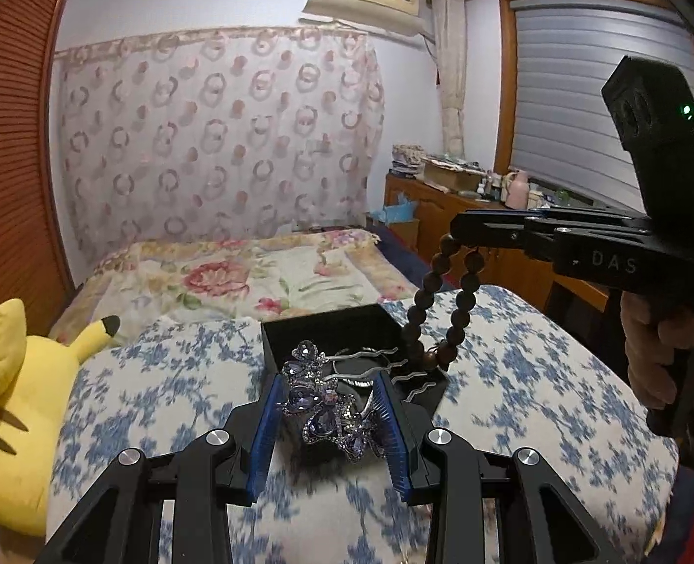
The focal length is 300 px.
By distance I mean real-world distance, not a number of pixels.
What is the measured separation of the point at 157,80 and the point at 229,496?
2169 mm

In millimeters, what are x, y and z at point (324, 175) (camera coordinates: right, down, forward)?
(-152, -772, 2088)

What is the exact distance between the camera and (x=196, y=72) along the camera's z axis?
1410mm

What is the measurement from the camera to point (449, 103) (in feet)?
6.162

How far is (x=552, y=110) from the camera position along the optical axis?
1324 mm

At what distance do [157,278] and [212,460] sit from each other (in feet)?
3.798

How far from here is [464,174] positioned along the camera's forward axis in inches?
66.29

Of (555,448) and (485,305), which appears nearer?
(555,448)

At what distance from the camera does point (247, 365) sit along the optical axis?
299 mm

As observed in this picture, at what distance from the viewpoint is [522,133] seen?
1593mm

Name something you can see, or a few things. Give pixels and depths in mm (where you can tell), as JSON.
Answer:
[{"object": "black box", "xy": [325, 331], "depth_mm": 304}, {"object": "yellow plush toy", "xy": [15, 412]}, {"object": "purple jewelled hair comb", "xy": [325, 410], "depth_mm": 112}, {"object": "blue floral cloth", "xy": [527, 363], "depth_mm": 331}, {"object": "wooden dresser", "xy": [433, 216], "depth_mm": 1877}]

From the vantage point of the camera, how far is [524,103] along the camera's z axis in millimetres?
1494

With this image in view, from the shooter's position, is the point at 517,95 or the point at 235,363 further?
the point at 517,95

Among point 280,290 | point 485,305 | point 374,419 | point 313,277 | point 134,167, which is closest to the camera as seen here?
point 374,419

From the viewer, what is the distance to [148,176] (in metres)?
1.565

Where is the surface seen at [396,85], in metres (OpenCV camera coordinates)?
(0.397, -1.523, 1.961)

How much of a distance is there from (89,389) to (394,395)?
13.02 inches

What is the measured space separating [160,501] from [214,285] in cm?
104.0
